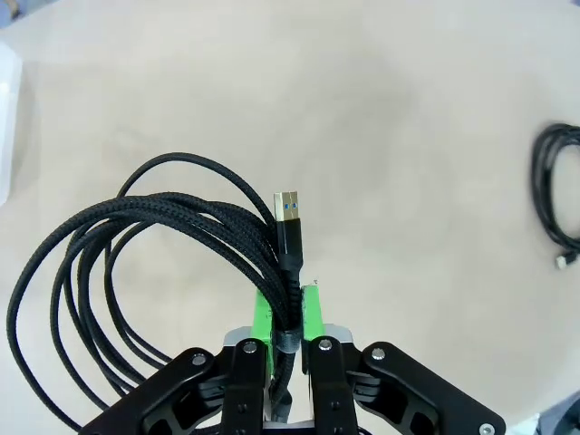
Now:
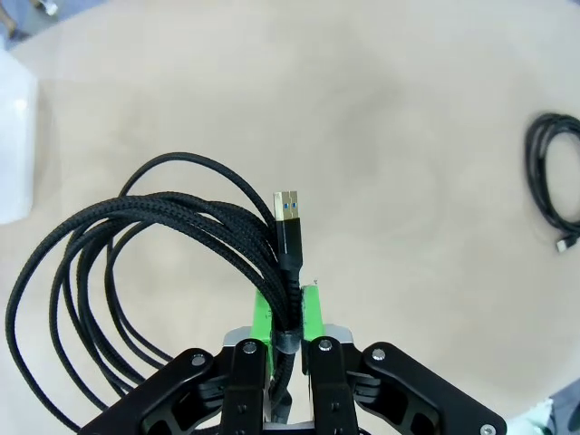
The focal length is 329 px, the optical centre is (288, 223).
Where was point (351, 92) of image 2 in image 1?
[352, 89]
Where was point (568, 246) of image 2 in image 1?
[568, 262]
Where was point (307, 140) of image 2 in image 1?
[302, 137]
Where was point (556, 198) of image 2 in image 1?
[560, 214]
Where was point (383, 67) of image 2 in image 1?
[388, 64]
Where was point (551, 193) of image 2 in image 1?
[555, 208]
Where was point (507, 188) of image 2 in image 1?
[511, 200]
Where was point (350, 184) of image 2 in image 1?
[346, 188]
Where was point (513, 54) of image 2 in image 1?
[524, 60]
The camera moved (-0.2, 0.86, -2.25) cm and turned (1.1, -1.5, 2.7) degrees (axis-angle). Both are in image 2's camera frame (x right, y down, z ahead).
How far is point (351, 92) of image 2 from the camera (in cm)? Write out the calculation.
In image 1: (352, 89)
Lens distortion: too large to triangulate
Estimated depth ~ 29.5 cm
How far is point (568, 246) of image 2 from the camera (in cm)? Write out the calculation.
In image 1: (568, 262)
Lens distortion: too large to triangulate
Estimated depth ~ 30.3 cm
